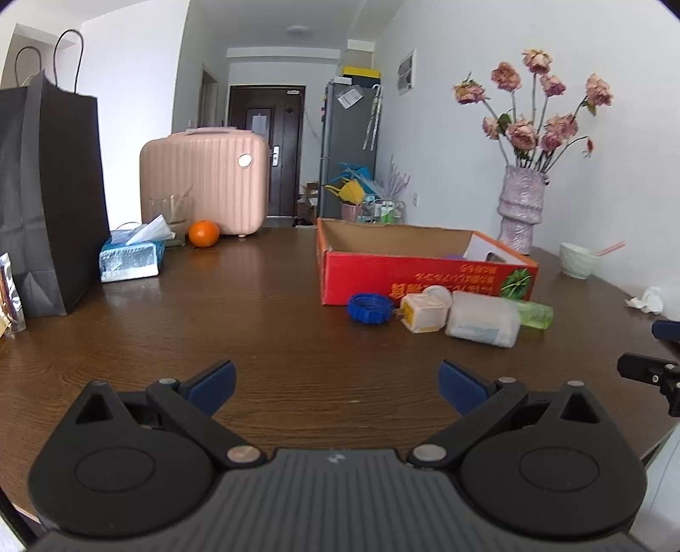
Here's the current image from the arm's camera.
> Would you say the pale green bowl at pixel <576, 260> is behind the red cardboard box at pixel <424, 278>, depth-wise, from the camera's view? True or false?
True
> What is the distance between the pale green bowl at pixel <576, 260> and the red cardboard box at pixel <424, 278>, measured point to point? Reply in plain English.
Around 50.8 centimeters.
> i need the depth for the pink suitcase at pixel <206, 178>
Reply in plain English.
Roughly 62.2 centimeters.
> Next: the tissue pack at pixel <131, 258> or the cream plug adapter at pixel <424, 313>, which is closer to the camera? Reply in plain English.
The cream plug adapter is closest.
